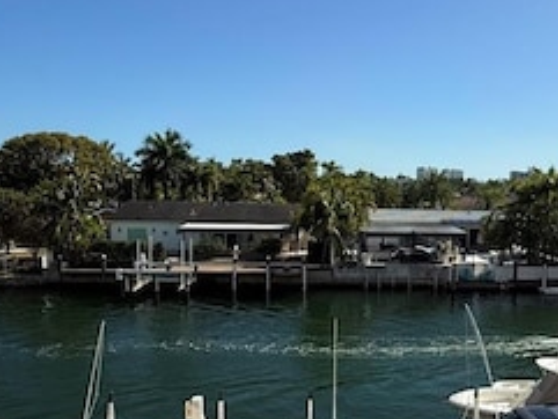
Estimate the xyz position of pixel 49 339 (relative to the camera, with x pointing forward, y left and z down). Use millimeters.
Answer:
(40946, 12610, 7392)

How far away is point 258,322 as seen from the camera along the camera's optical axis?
4497cm

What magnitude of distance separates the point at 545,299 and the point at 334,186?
20.3 meters

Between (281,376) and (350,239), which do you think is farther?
(350,239)

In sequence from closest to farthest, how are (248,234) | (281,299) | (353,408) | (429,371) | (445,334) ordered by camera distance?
(353,408), (429,371), (445,334), (281,299), (248,234)

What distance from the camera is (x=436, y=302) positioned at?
170 feet

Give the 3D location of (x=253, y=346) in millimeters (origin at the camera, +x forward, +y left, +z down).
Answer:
(38358, 1277, 7531)

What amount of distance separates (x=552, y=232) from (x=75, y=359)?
3892 cm

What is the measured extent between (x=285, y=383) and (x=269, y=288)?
23.7 metres

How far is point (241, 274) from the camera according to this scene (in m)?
58.7

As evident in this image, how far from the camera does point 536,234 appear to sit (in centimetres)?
5659

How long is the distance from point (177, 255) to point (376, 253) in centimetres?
1895

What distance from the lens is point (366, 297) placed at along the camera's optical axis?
5376 centimetres

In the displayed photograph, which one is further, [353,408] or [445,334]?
[445,334]

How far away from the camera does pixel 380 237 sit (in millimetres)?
68718

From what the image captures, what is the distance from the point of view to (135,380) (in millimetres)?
32072

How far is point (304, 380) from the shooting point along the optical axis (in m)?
31.3

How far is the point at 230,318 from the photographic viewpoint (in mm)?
46758

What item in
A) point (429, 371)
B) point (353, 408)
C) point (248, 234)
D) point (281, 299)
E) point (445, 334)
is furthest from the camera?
point (248, 234)

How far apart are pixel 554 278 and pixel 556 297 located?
365 cm

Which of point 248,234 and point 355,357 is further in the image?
point 248,234

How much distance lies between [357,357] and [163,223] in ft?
123

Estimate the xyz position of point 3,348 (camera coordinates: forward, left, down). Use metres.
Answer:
(38.87, 14.30, 7.46)
